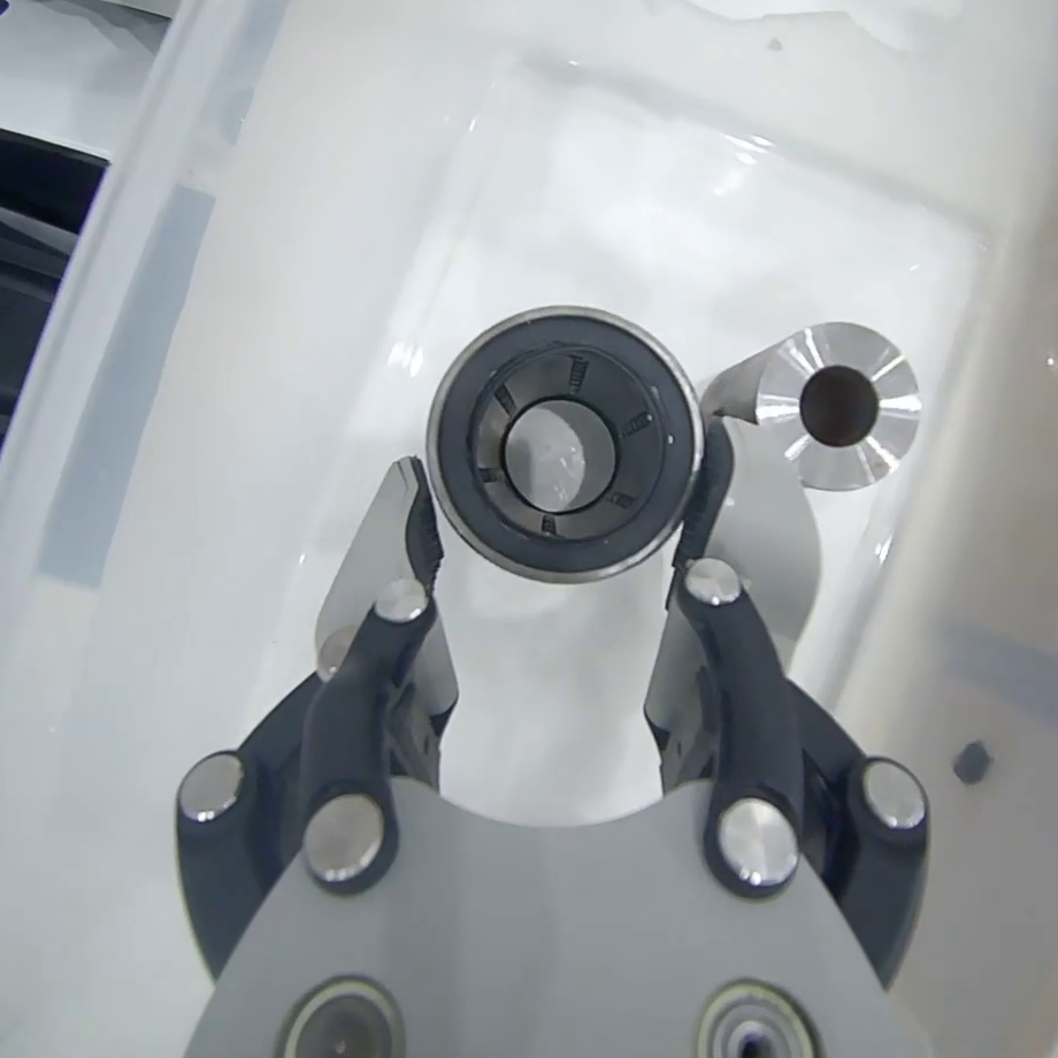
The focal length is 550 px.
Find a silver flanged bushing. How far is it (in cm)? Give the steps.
Location: (841, 403)
Opposite edges: (763, 351), (904, 455)
Span in pixels = √((904 - 763)² + (455 - 351)²) = 175 px
Actual span ≈ 3.9 cm
Distance from the camera = focal length · actual span / span in pixels = 550 · 3.9 / 175 = 12.3 cm
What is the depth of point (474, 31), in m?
0.159
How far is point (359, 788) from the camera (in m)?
0.061
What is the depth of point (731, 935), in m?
0.050
